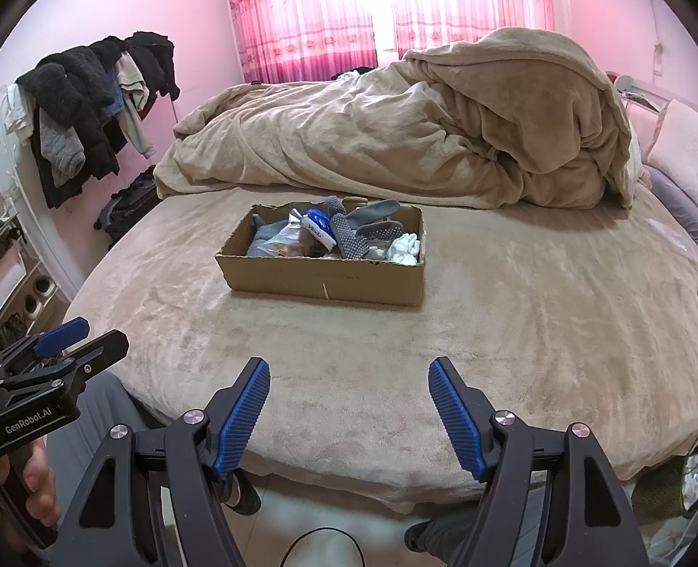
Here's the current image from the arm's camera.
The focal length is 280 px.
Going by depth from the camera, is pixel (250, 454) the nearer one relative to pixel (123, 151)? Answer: Yep.
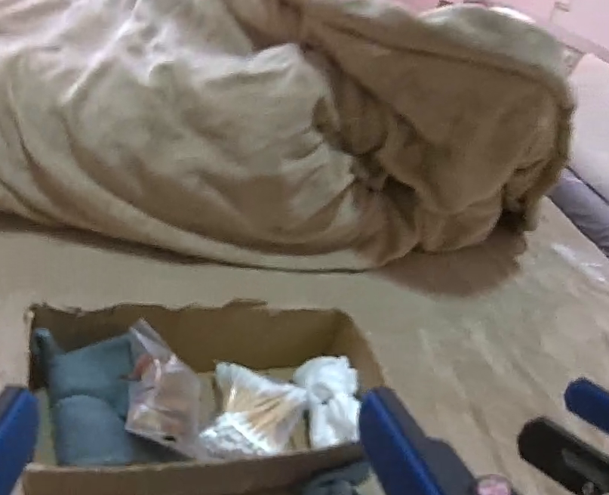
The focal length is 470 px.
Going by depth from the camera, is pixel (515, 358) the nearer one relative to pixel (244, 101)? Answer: Nope.
